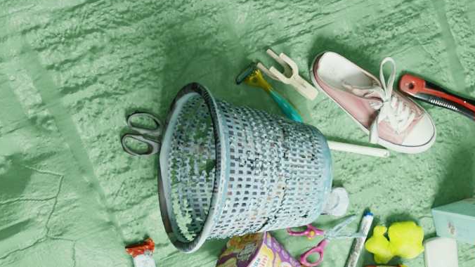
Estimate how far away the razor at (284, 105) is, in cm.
98.7
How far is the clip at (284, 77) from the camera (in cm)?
97.0
